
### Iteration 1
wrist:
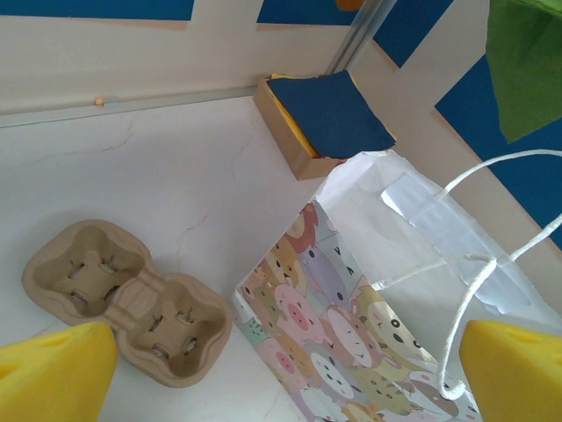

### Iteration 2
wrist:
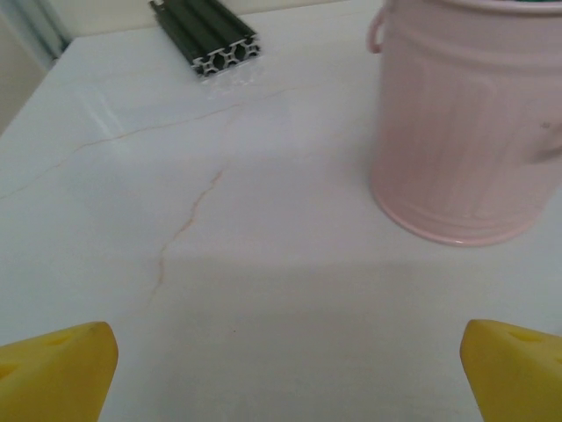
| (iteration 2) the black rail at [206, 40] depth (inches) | 11.6 |
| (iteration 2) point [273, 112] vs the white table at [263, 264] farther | point [273, 112] |
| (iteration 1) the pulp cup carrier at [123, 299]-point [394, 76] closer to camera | pulp cup carrier at [123, 299] |
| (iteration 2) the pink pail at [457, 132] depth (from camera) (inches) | 4.8 |
